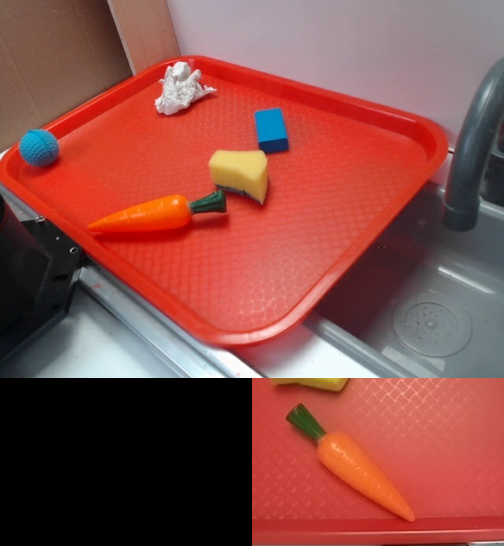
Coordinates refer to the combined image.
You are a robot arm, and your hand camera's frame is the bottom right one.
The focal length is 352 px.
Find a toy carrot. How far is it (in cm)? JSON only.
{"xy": [354, 464], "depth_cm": 26.4}
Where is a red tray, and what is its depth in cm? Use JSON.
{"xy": [500, 454], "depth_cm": 29.3}
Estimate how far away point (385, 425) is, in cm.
29.3
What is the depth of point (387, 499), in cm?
26.9
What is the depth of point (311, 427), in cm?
27.1
